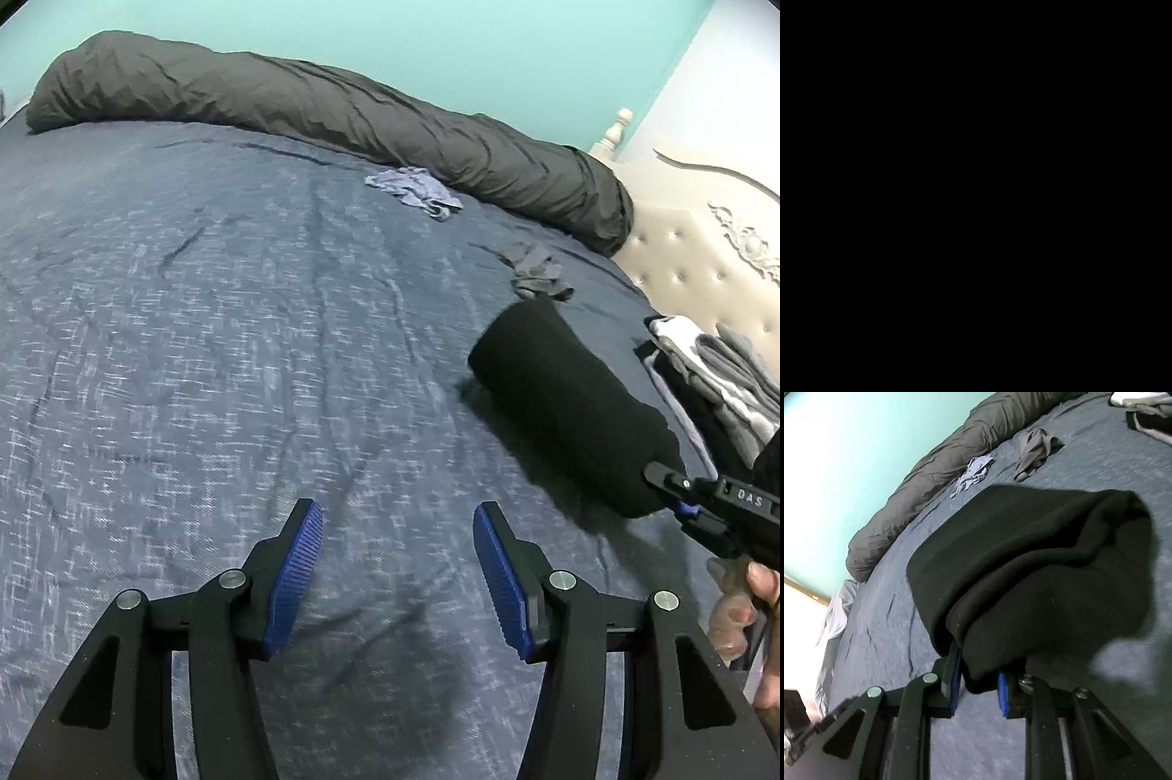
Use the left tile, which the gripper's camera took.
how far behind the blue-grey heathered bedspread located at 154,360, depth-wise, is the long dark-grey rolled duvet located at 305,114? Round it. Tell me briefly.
About 41 centimeters further away.
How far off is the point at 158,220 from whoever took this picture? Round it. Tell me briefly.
It's 32 centimeters away.
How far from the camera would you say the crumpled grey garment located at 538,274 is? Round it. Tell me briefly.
Looks like 58 centimeters.
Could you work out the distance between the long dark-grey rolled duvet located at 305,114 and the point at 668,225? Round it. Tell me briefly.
The distance is about 104 centimeters.
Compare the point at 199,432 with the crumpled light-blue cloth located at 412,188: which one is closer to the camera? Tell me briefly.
The point at 199,432 is closer.
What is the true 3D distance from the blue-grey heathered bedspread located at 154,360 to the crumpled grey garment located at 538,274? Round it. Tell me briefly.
It's about 58 centimeters.
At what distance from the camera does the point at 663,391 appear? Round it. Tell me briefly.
The camera is 55 centimeters from the point at 663,391.
